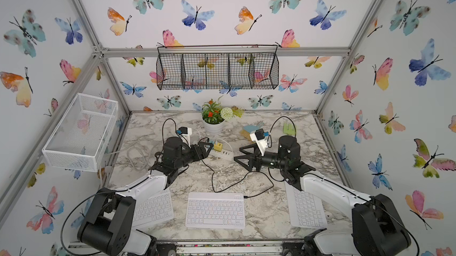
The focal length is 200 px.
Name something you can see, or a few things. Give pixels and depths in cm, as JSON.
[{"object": "potted artificial plant", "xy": [214, 116], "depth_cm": 100.6}]
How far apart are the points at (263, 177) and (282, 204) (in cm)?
14.2
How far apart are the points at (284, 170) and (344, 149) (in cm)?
58.1
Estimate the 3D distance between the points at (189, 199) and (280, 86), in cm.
78.5
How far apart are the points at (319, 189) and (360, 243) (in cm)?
14.6
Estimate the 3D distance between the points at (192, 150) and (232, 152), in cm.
31.0
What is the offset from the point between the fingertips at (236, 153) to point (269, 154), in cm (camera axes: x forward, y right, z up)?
-6.2, 11.1, 0.6
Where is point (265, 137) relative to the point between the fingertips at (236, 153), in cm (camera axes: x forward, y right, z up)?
-7.1, 9.4, 6.8
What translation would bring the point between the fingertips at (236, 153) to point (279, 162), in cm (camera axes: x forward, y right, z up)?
-10.2, 13.4, -1.9
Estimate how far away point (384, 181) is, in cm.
79.2
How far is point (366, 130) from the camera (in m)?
0.88
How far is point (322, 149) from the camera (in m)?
1.06
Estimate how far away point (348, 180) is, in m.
1.00
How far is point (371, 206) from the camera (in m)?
0.47
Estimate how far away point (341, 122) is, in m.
1.07
